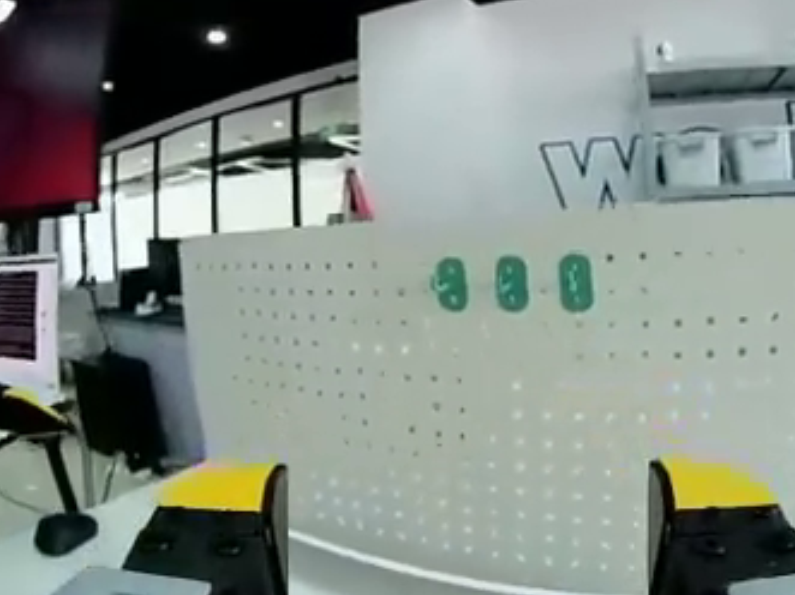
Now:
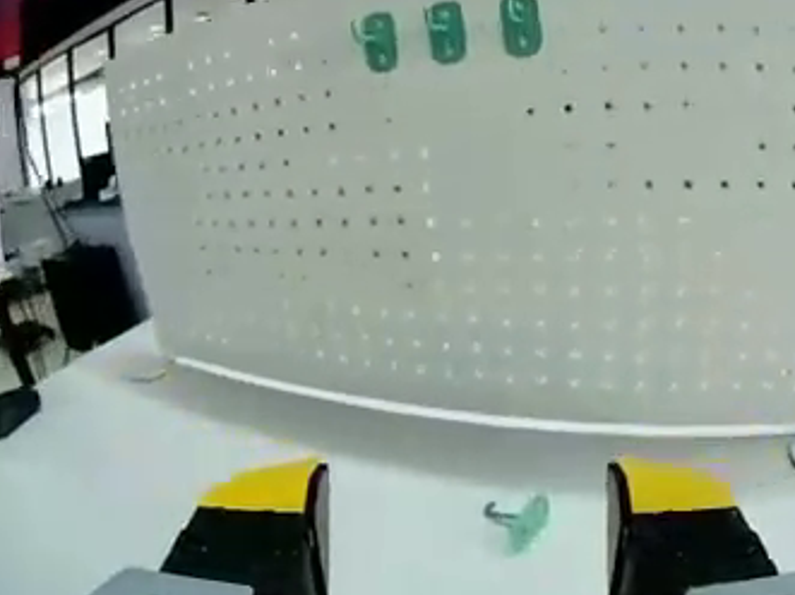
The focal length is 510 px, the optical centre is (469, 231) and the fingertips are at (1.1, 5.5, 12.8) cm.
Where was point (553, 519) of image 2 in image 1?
out of view
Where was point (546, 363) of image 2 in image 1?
[581, 529]
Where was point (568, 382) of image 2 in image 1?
[599, 546]
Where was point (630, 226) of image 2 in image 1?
[661, 422]
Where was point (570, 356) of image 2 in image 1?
[602, 523]
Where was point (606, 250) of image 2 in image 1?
[638, 439]
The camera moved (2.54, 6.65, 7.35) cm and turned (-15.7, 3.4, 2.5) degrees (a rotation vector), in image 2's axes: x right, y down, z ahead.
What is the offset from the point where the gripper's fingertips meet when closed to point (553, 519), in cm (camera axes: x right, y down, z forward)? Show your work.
Same point in image 1: out of view, so can't triangulate
Depth by eye ≈ 29.9 cm
Right of the camera ≈ 5.6 cm
Down from the camera ≈ 19.3 cm
From the fingertips = (right, down, depth) - fingertips = (5.6, 19.3, 29.9) - (1.1, 5.5, 12.8) = (4.5, 13.8, 17.1) cm
Between the fingers? no
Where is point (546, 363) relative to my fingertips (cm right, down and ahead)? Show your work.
Same point in image 1: (581, 529)
Lens distortion: too large to triangulate
Depth by eye ≈ 38.1 cm
Right of the camera ≈ 6.0 cm
Down from the camera ≈ 10.2 cm
From the fingertips = (right, down, depth) - fingertips = (6.0, 10.2, 38.1) - (1.1, 5.5, 12.8) = (4.9, 4.7, 25.3) cm
Between the fingers? no
